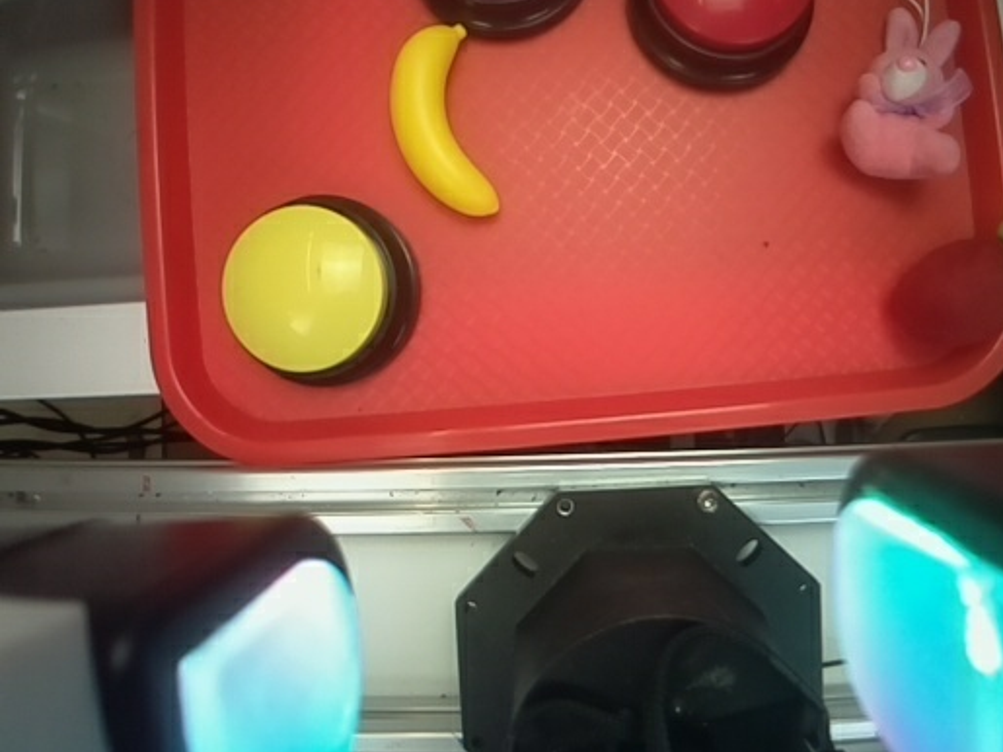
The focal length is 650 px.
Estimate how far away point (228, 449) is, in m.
0.281
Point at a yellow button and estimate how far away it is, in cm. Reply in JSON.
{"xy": [314, 289], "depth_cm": 26.0}
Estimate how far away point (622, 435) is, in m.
0.289
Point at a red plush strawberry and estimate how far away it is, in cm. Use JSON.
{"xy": [965, 295], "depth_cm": 27.4}
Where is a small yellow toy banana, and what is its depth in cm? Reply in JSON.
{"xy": [443, 119], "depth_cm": 28.6}
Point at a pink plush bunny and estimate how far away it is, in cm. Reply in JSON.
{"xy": [900, 106], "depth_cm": 28.5}
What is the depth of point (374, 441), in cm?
28.5
